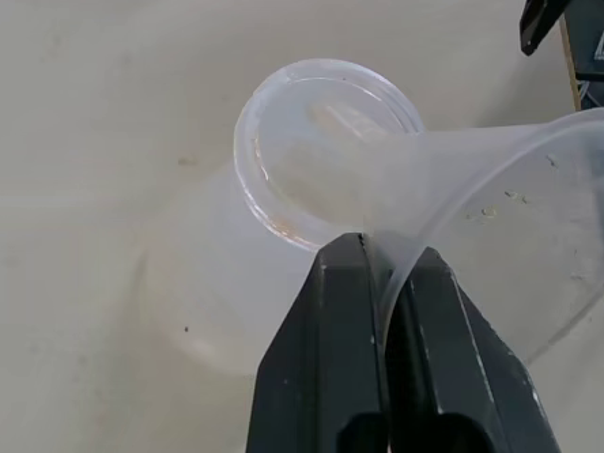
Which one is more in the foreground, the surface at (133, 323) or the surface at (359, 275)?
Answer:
surface at (359, 275)
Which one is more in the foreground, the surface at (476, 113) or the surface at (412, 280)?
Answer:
surface at (412, 280)
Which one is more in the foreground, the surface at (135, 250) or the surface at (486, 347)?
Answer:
surface at (486, 347)
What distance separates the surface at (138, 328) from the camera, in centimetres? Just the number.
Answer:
21
